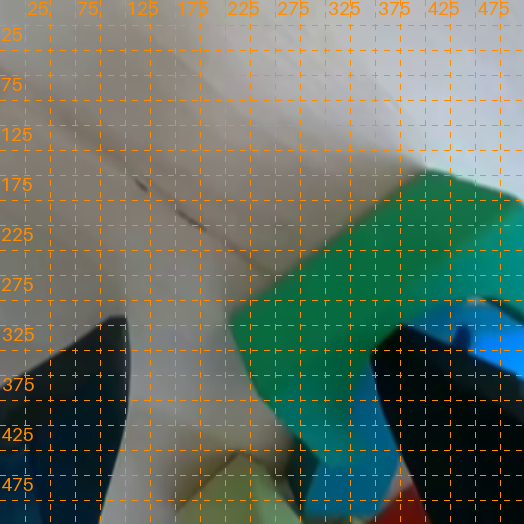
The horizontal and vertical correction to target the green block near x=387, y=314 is 2.2 centimeters right and 1.4 centimeters up.
